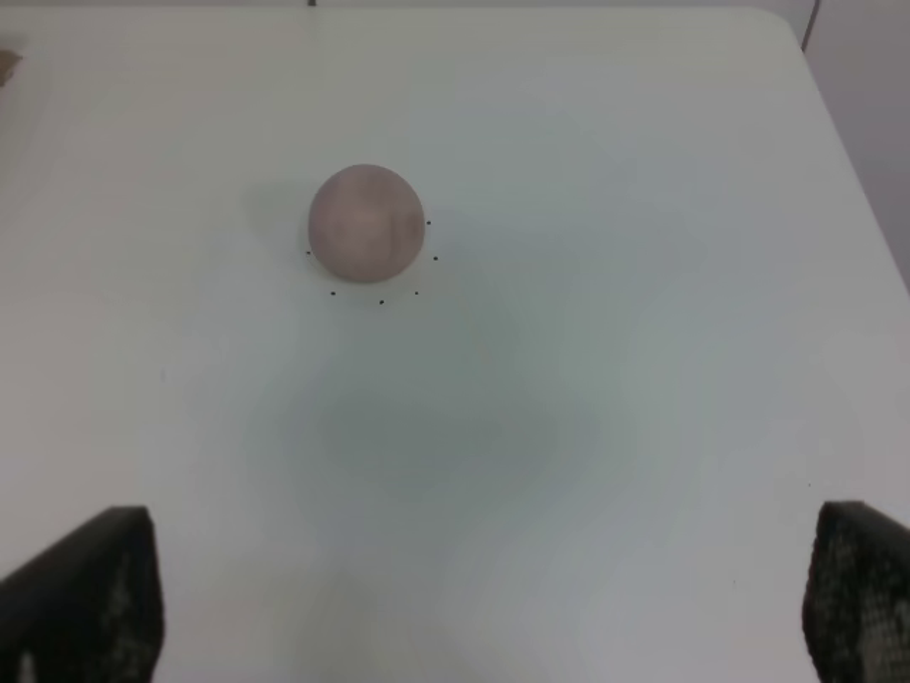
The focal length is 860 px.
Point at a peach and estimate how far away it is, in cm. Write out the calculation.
Location: (367, 221)
Opposite edges: (361, 283), (372, 165)
Span in the image = √((372 - 361)² + (283 - 165)²) = 119 px
Actual span ≈ 6.6 cm
Depth = focal length × actual span / span in the image = 860 × 6.6 / 119 = 47.7 cm
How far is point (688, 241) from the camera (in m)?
0.535
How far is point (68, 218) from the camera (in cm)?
52.7
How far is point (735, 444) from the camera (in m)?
0.441
